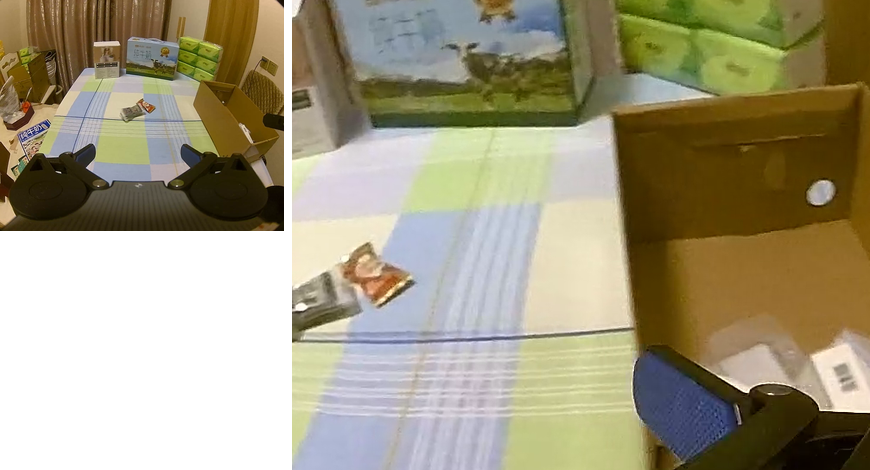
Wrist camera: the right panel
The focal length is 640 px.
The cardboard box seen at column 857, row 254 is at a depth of 53 cm.
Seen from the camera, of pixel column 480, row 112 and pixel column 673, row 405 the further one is pixel column 480, row 112.
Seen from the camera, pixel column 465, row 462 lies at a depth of 41 cm.
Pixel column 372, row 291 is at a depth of 55 cm.
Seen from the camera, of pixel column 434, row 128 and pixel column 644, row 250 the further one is pixel column 434, row 128.
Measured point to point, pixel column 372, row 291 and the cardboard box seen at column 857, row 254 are 43 cm apart.
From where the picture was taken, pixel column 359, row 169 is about 74 cm away.
